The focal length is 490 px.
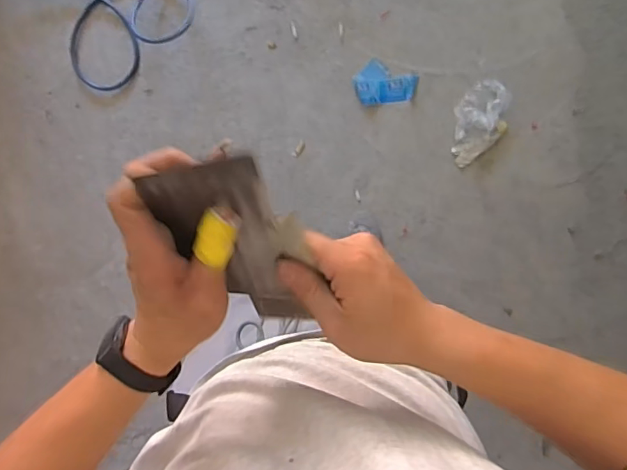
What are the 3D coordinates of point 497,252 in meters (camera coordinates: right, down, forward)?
(0.508, 0.048, 1.355)

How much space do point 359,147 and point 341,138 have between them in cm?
5.7

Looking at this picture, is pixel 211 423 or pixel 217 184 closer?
pixel 217 184

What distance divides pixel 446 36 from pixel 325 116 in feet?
1.248

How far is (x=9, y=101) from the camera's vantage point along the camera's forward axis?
143.4 cm

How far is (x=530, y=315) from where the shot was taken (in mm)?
1360

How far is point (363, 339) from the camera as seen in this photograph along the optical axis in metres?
0.336

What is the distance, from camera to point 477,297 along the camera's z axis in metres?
1.393

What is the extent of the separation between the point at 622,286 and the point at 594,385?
47.26 inches

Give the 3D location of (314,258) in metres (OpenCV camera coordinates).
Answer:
(0.001, 0.016, 0.338)

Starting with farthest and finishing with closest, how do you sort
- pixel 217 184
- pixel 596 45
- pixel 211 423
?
pixel 596 45
pixel 211 423
pixel 217 184

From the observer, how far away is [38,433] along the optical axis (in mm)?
344

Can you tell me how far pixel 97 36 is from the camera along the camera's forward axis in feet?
4.596

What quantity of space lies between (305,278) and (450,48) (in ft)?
3.752

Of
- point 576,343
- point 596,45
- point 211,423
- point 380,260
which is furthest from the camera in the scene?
point 576,343

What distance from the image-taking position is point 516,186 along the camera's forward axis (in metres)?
1.323

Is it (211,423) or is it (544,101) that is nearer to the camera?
(211,423)

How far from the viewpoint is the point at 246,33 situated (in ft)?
4.426

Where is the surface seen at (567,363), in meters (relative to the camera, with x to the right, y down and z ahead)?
(0.183, 0.093, 0.353)

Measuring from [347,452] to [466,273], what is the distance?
113.5 centimetres

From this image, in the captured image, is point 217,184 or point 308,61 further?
point 308,61

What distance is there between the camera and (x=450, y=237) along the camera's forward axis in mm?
1372

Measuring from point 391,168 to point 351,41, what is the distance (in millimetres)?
364
